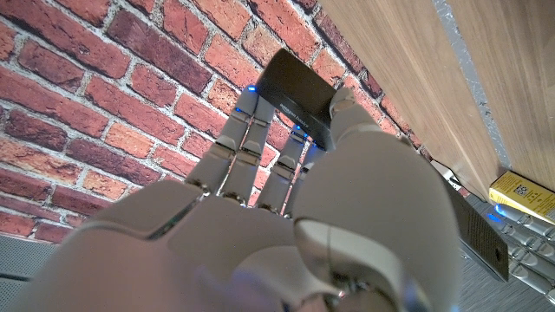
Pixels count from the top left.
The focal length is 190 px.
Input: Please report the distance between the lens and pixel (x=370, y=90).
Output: 55.2 cm
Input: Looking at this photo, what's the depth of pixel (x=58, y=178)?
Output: 45.8 cm
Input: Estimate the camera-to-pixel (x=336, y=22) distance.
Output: 44.0 cm
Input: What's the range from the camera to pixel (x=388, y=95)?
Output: 56.1 cm
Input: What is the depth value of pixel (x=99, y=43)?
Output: 36.7 cm
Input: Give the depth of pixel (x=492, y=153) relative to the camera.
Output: 40.8 cm
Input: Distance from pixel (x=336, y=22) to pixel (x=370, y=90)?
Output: 20.1 cm
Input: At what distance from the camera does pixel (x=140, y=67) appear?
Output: 39.7 cm
